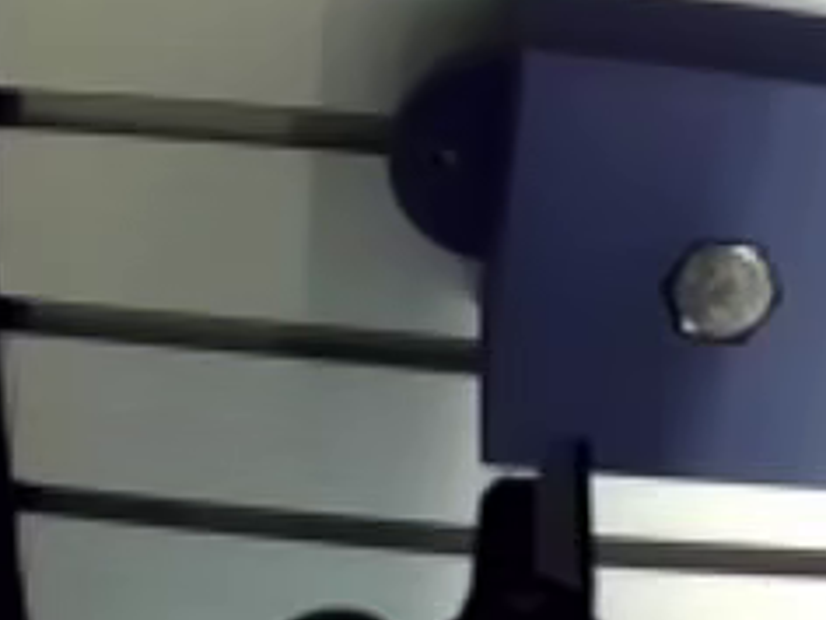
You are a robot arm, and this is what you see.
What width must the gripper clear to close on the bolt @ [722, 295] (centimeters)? 1.8 cm
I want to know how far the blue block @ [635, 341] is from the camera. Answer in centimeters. 22.9 cm
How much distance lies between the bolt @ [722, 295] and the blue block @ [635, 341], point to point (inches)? 0.7 in
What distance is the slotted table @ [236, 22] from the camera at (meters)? 0.272 m
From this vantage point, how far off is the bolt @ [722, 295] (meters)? 0.225 m
